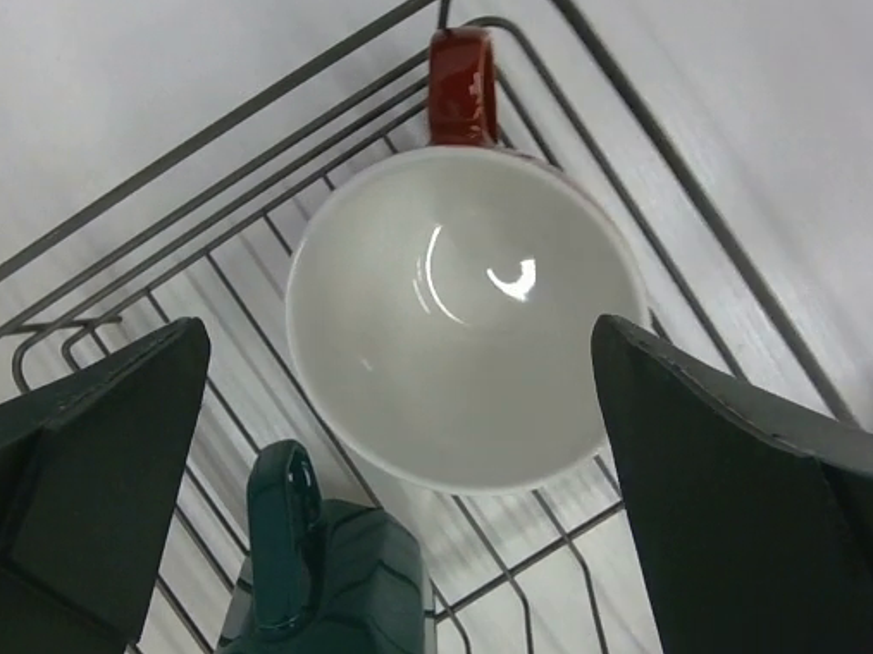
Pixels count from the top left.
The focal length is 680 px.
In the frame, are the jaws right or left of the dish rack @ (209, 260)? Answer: right
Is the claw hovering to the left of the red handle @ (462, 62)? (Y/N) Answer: Y
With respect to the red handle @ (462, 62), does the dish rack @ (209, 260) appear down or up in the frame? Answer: down
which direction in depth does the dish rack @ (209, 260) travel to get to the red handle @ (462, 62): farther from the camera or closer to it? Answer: closer
